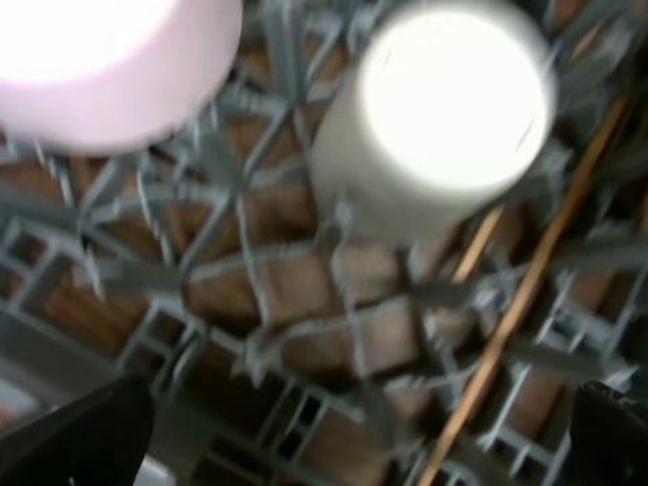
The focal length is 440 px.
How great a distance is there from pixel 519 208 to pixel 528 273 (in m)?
0.03

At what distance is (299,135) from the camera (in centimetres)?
21.9

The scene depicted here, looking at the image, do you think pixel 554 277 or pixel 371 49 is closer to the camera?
pixel 371 49

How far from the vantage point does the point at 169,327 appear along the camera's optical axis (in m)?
0.21

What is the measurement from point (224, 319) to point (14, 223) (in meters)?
0.10

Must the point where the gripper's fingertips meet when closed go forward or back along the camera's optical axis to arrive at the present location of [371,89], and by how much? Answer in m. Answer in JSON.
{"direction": "forward", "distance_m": 0.021}

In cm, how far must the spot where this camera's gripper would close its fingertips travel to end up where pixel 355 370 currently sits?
11.9

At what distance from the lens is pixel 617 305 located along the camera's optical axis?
0.21 meters

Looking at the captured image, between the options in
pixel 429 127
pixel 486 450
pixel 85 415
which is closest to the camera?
pixel 85 415

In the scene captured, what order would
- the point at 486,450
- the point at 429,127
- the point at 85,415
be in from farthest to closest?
the point at 486,450 → the point at 429,127 → the point at 85,415

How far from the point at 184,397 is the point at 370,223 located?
11.9 cm

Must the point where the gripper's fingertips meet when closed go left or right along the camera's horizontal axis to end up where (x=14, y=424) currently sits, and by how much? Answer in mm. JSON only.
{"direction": "left", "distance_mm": 103}

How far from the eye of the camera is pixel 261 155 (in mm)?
218

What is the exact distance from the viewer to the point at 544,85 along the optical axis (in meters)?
0.12

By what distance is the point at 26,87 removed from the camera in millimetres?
143

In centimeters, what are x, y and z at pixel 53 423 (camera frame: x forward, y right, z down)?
(7.3, -4.3, 2.9)

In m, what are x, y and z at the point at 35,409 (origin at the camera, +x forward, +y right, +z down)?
(0.155, -0.096, 0.056)

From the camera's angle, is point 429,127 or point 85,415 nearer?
point 85,415

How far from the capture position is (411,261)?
0.721 ft

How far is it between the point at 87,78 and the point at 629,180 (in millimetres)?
234

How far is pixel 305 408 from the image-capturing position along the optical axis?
20.5 centimetres

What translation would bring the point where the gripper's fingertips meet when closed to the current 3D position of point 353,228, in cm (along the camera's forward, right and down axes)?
(4.7, 0.2, -3.9)

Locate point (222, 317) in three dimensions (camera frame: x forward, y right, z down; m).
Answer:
(0.214, -0.048, 0.036)

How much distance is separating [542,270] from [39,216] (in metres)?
0.24

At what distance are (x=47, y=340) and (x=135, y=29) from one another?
133mm

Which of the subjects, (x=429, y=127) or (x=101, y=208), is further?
(x=101, y=208)

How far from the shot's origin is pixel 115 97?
6.11 inches
